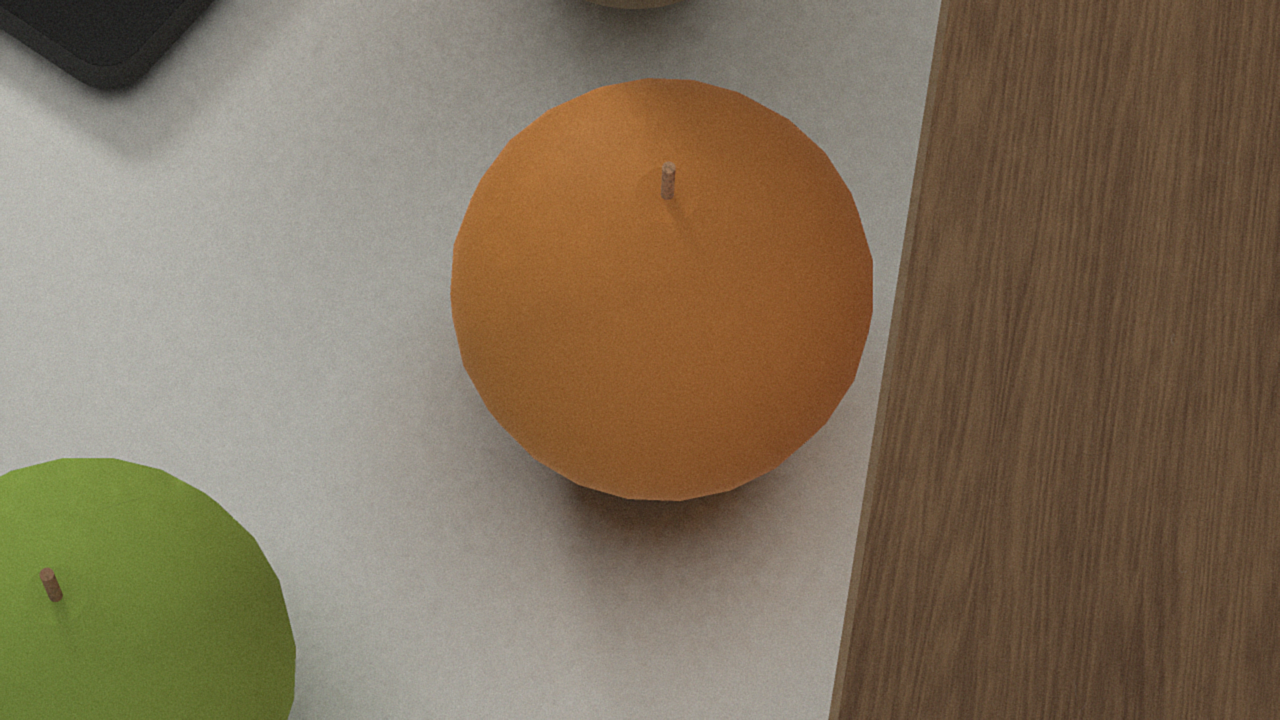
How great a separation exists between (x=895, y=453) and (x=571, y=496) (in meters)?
0.874

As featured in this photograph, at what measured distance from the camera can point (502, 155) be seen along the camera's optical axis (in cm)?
58.5

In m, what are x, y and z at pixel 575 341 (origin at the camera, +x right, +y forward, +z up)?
(-0.012, 0.557, 0.003)

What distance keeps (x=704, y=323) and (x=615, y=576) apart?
0.251 feet

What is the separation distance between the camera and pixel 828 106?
658mm

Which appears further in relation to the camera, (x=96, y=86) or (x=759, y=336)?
(x=96, y=86)

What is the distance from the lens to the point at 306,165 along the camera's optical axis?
649mm

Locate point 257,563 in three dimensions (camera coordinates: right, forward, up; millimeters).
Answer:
(-71, 552, -38)

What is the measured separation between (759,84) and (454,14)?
7.0 centimetres

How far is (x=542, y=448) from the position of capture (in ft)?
1.898

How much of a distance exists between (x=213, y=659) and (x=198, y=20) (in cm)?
18.6

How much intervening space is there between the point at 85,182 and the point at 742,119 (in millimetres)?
158

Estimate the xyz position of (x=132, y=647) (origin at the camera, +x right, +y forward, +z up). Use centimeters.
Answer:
(-9.0, 52.5, -5.1)

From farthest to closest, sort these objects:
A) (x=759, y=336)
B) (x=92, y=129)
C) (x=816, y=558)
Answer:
(x=92, y=129)
(x=816, y=558)
(x=759, y=336)

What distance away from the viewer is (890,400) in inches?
58.68

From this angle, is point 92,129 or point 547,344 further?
point 92,129

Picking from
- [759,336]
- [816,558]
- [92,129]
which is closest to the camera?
[759,336]

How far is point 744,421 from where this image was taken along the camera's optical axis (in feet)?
1.850

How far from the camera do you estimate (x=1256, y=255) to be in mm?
1531

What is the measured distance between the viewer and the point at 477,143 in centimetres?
65.2

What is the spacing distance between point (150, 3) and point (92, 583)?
175 mm

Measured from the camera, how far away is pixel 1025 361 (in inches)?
59.12

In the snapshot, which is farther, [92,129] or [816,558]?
[92,129]
